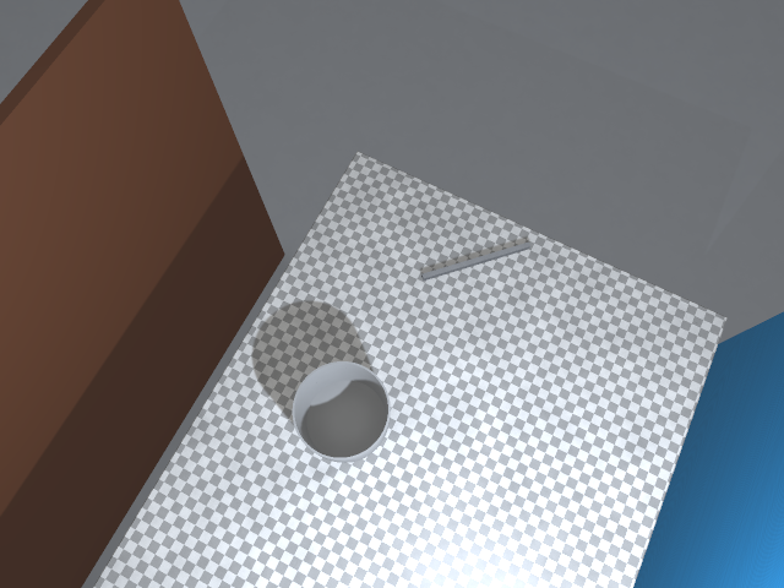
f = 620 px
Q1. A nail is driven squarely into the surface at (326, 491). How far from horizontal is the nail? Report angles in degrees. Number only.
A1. 90

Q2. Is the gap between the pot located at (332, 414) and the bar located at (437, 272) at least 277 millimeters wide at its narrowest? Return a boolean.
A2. false

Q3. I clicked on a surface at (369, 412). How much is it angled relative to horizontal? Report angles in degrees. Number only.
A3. 0

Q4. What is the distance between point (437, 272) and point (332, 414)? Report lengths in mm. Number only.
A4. 279

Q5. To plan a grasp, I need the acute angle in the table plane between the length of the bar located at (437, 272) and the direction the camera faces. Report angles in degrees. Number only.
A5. 72

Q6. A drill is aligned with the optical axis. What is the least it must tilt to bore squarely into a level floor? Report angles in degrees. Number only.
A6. 19

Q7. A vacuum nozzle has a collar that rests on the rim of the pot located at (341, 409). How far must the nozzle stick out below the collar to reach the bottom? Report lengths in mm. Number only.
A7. 104

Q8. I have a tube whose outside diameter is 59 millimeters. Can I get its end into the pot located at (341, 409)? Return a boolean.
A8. true

